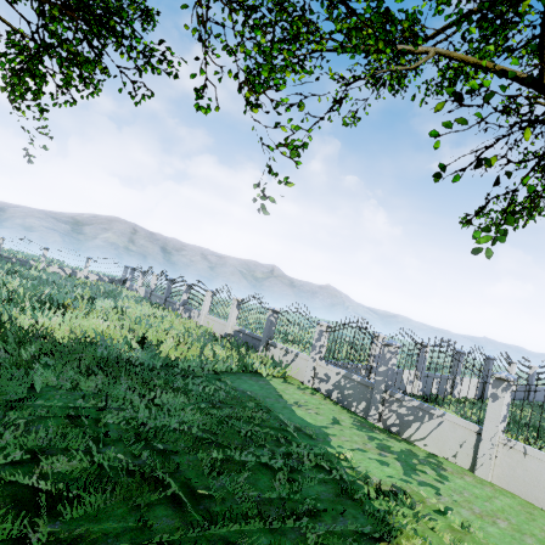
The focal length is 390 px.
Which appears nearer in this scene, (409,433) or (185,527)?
(185,527)

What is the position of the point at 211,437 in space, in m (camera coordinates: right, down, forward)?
(-1.08, 2.99, 7.12)

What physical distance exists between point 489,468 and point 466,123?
7464 mm

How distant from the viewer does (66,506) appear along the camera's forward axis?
170 inches

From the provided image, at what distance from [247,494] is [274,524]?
0.71 metres

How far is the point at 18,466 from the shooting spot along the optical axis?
202 inches

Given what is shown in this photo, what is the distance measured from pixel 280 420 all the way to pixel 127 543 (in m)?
5.35

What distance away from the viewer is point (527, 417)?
17800 mm

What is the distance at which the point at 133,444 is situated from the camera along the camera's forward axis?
20.8 ft

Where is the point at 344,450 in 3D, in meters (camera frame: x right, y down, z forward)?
(1.54, 3.74, 8.03)

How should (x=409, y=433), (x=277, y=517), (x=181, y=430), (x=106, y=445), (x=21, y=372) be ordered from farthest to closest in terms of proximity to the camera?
(x=409, y=433)
(x=21, y=372)
(x=181, y=430)
(x=106, y=445)
(x=277, y=517)

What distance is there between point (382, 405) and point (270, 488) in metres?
6.18

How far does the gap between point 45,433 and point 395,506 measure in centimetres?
553

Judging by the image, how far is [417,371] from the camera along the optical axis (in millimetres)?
17230

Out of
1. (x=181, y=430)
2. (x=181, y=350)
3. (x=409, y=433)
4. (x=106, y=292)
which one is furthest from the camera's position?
(x=106, y=292)

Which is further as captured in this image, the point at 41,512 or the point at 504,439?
the point at 504,439

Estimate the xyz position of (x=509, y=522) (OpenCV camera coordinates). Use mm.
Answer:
(4030, 4250, 6281)

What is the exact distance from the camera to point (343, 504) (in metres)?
5.79

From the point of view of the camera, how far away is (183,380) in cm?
1079

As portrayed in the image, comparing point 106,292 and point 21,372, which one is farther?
point 106,292

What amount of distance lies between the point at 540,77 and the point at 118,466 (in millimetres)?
20140

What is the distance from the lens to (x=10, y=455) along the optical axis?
533cm

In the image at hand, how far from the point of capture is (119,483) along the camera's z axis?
4.83 m
